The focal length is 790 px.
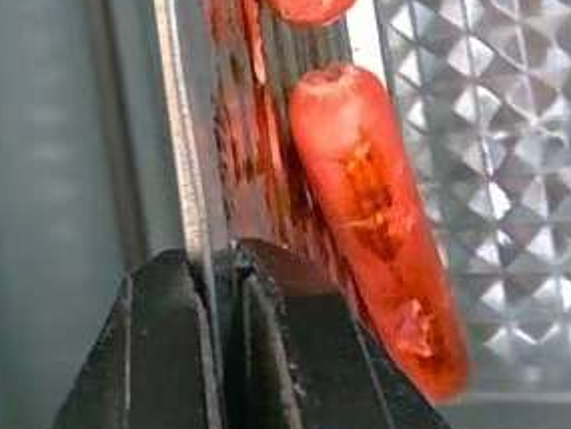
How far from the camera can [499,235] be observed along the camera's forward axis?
9.84 inches

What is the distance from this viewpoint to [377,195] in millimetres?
153

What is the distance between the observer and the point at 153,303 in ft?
0.253

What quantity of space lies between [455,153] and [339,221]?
0.359ft

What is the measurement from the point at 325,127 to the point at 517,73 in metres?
0.122

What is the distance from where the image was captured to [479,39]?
24.6 cm

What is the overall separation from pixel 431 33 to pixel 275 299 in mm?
186

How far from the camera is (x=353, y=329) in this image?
0.247 ft

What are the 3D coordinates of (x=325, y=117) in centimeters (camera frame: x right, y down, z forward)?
(0.7, -1.7, 14.5)

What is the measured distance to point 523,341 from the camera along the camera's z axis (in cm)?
24.7

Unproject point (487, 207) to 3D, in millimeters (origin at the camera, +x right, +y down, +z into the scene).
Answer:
(59, -2, 251)

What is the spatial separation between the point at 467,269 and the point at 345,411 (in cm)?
18.9

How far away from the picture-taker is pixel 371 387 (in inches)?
2.75

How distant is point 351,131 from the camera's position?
0.482 ft

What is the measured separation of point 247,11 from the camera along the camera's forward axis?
0.127 meters

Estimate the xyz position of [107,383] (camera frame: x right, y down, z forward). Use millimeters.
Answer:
(-15, 15, 67)
